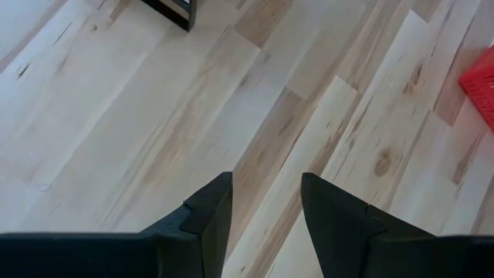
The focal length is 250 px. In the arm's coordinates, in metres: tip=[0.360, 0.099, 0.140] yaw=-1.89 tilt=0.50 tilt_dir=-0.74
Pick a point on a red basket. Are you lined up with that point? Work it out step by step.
Red basket: at (477, 78)
Where the gripper would land: (226, 175)
Gap right in the image: about 0.317 m
Gap up in the image: about 0.119 m
Image right, in the arm's axes = (cos(yaw), sin(yaw)) = (cos(-1.89), sin(-1.89)) = (-0.314, -0.949)
Image up, in the arm's axes = (-sin(yaw), cos(yaw)) = (0.949, -0.314)
Move = gap right * image right + gap up * image up = 0.317 * (-0.314, -0.949) + 0.119 * (0.949, -0.314) = (0.013, -0.338) m
Goal = tip + move = (0.360, 0.099) + (0.013, -0.338) = (0.373, -0.239) m
Distance to move = sqrt(0.013^2 + (-0.338)^2) = 0.338 m
Lined up (within 0.02 m)? 0.338 >= 0.02, so no
